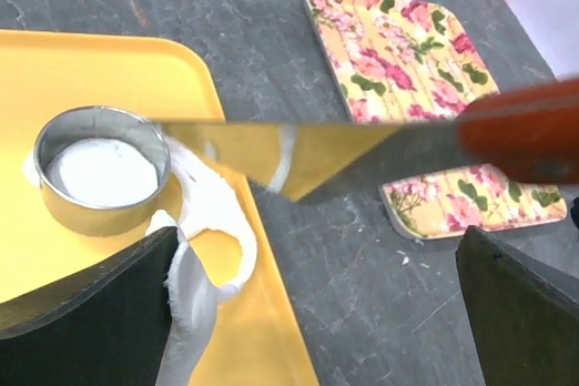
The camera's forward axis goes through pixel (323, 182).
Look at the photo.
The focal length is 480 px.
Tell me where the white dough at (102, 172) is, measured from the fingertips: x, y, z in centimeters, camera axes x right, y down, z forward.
(-12.8, -2.3, 13.1)
